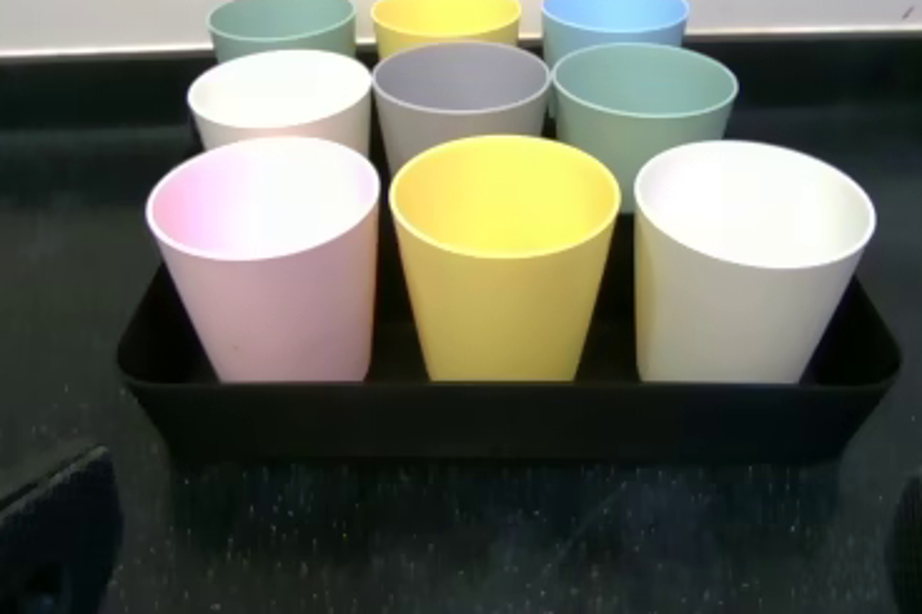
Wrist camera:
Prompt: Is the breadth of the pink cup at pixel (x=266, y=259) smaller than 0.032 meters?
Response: no

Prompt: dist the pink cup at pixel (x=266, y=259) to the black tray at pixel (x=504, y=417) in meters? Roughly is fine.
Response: 0.10

